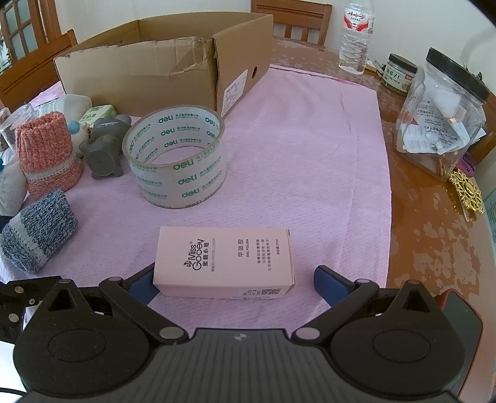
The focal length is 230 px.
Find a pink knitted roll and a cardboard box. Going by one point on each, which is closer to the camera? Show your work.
Pink knitted roll: at (50, 165), depth ≈ 16.1 cm
Cardboard box: at (238, 263), depth ≈ 11.8 cm
Comparison: 11.8 < 16.1
Closer: cardboard box
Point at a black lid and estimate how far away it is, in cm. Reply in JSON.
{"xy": [396, 59], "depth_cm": 29.9}
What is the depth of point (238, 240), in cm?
12.6
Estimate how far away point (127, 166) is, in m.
0.205
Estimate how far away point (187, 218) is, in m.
0.174
